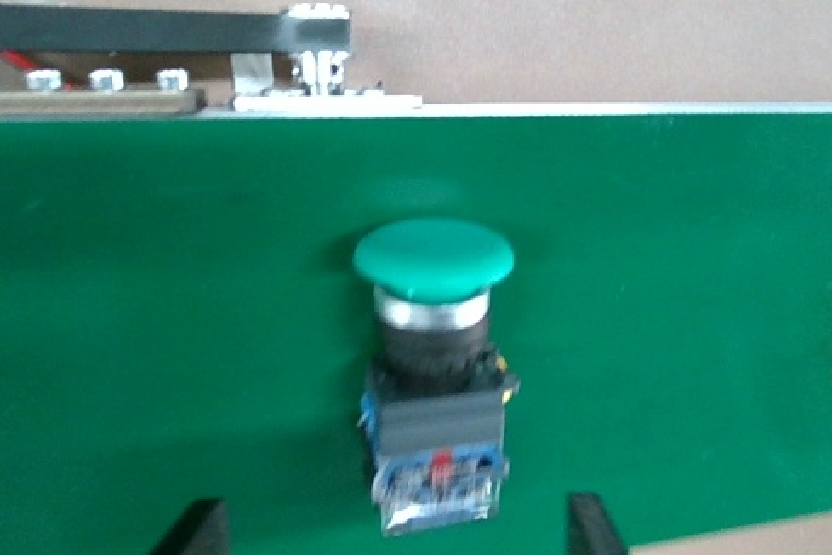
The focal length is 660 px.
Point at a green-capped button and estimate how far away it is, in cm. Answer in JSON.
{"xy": [422, 259], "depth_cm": 16.5}
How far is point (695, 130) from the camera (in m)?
0.189
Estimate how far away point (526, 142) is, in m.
0.178
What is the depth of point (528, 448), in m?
0.204
